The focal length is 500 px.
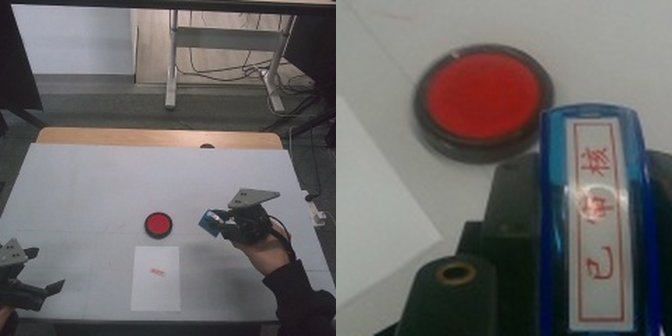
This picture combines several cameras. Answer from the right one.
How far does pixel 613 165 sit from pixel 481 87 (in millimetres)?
171

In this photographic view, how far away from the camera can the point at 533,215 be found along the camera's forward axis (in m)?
0.079

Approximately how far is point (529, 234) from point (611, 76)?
208 millimetres

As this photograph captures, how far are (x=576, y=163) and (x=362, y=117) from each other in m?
0.193

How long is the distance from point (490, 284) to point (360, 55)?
0.243 meters

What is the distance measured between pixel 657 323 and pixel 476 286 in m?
0.032

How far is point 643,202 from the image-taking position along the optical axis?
0.273 ft

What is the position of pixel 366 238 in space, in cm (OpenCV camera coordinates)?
(-5.8, 3.1, 22.1)

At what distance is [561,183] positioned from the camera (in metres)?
0.085

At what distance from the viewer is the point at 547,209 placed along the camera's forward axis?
84 millimetres

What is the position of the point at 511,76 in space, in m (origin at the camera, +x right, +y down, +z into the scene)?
(0.004, -0.046, 0.252)

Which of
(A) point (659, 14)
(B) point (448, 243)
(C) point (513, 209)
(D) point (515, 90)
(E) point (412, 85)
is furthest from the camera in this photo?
(A) point (659, 14)

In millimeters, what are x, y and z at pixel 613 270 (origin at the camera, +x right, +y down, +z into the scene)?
(18, 17, 79)

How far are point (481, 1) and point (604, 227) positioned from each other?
0.252 meters

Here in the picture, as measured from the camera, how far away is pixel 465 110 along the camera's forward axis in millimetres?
241

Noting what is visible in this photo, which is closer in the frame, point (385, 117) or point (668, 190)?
point (668, 190)

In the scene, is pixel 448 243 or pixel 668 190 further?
pixel 448 243

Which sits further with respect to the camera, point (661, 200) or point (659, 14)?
point (659, 14)

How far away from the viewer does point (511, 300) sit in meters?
0.075

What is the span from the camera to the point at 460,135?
0.233 meters

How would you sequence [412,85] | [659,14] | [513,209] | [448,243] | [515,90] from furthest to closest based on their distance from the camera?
[659,14] → [412,85] → [515,90] → [448,243] → [513,209]

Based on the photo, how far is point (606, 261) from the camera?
0.079 metres

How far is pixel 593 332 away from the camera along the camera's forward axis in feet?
0.255
